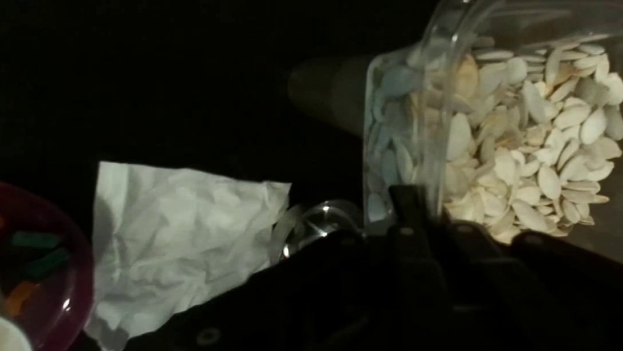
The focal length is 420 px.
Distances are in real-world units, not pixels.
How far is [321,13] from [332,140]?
0.459 feet

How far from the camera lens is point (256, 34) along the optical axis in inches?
15.67

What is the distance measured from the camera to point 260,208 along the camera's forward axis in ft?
1.40

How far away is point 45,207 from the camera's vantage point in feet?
1.06

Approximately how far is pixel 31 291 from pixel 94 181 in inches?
3.74

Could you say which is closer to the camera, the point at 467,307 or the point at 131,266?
the point at 467,307

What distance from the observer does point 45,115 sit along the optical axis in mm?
316

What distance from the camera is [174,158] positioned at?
38.2 centimetres

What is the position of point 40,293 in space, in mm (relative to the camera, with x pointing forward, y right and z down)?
(342, -213, 92)

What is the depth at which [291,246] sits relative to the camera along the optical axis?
1.395ft

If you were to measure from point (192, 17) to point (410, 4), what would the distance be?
0.28 metres

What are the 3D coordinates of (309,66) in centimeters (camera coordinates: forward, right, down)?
(40.5, -0.1, -10.6)

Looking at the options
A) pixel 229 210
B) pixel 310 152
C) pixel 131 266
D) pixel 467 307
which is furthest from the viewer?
pixel 310 152

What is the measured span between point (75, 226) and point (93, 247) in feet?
0.08

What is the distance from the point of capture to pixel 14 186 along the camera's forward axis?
31.1cm

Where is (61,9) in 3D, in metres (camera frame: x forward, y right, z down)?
(0.304, -0.177, -0.118)

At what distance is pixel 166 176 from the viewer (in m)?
0.38

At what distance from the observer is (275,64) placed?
1.374 ft

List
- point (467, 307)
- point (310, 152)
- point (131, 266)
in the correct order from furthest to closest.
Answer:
point (310, 152)
point (131, 266)
point (467, 307)

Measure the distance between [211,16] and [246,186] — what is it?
0.16 metres

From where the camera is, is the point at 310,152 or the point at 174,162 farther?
the point at 310,152

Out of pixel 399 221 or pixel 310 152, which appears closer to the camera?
pixel 399 221

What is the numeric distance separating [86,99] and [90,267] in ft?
0.45
